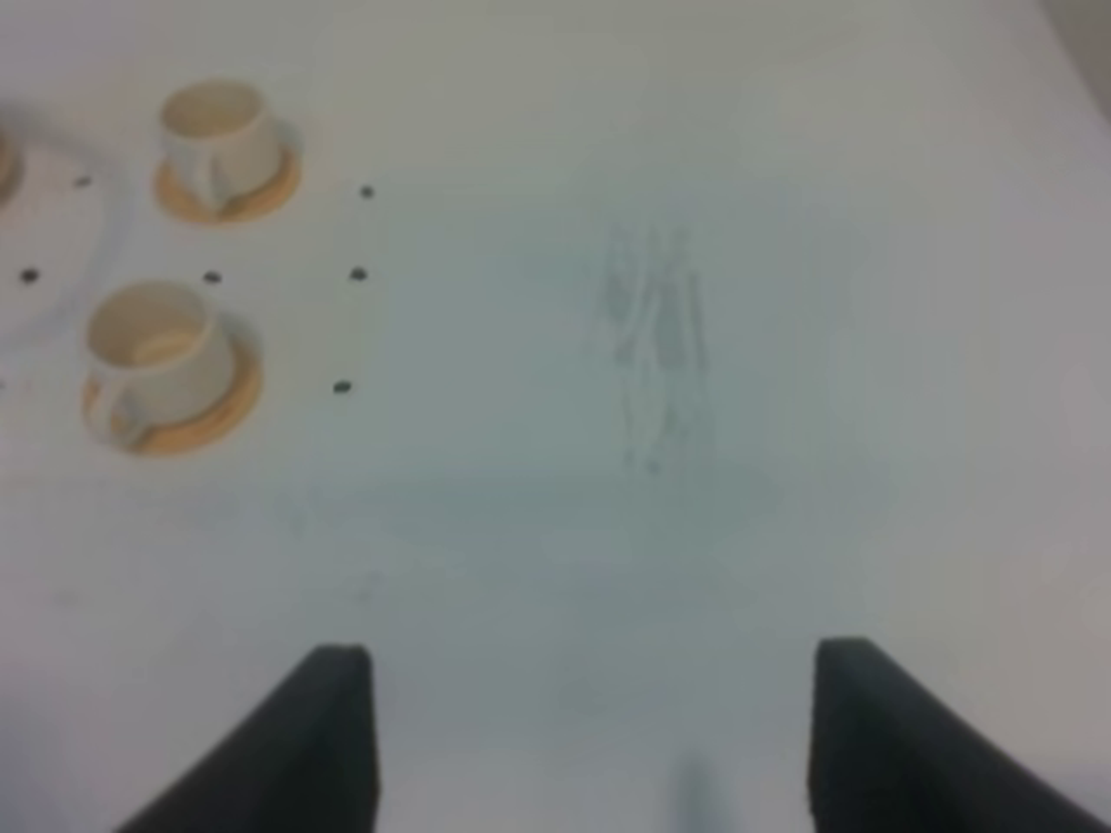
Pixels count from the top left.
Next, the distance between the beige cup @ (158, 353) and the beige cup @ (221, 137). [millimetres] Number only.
119
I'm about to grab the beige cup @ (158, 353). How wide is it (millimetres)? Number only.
53
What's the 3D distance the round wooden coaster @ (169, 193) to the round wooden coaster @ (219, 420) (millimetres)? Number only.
161
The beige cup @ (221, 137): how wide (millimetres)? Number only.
55
